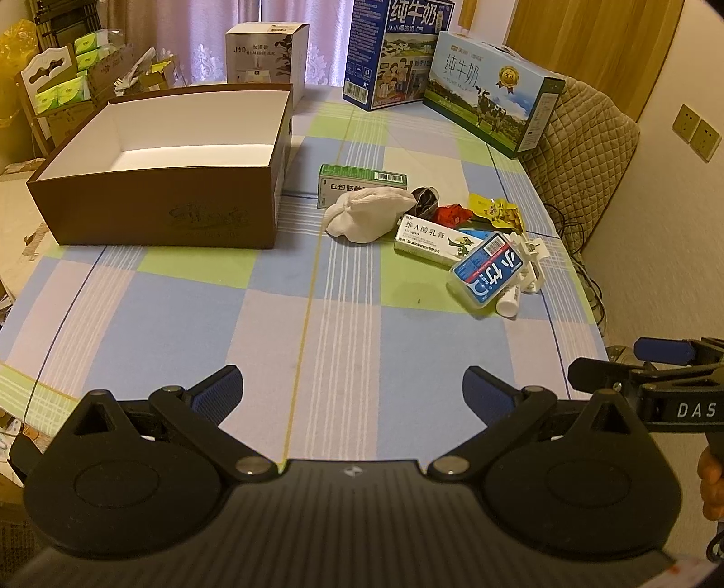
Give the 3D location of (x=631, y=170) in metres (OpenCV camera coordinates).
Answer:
(0.819, -0.344, 0.699)

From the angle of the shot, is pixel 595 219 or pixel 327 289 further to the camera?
pixel 595 219

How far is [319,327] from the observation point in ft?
1.073

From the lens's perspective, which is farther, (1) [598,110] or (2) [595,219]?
(2) [595,219]

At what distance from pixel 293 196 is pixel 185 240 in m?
0.160

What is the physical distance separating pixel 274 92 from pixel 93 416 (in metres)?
0.496

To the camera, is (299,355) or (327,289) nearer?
(299,355)

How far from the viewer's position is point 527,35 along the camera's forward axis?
0.549 meters

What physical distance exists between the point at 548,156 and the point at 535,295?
21.81 inches

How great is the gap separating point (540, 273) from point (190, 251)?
1.400 ft

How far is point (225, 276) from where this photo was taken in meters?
0.350

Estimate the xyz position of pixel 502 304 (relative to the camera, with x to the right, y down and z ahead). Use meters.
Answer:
(0.165, 0.020, 0.351)

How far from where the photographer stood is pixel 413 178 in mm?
506

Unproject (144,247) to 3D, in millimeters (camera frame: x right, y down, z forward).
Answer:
(-260, -49, 359)

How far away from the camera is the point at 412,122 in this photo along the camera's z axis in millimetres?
640

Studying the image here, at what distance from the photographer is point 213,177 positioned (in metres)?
0.294

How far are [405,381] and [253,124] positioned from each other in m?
0.443

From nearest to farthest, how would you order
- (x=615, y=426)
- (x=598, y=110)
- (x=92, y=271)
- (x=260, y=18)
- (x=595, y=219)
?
(x=615, y=426)
(x=92, y=271)
(x=598, y=110)
(x=595, y=219)
(x=260, y=18)

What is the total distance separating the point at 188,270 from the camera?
0.348 m

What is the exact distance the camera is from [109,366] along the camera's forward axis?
0.262 m

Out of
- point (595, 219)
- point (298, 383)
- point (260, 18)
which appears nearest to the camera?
point (298, 383)

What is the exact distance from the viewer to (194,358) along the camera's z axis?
0.939 ft

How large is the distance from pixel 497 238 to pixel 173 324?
0.356 meters
